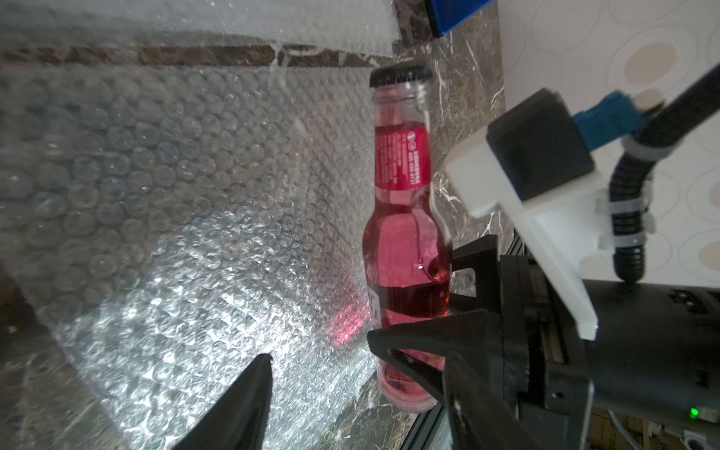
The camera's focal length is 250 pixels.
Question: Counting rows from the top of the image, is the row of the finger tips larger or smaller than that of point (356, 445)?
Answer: Smaller

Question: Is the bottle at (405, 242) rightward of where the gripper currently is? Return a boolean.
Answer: True

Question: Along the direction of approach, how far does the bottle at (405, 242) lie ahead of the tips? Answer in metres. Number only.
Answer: 0.049

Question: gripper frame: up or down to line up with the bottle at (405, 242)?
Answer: up

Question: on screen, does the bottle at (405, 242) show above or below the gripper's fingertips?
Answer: Above

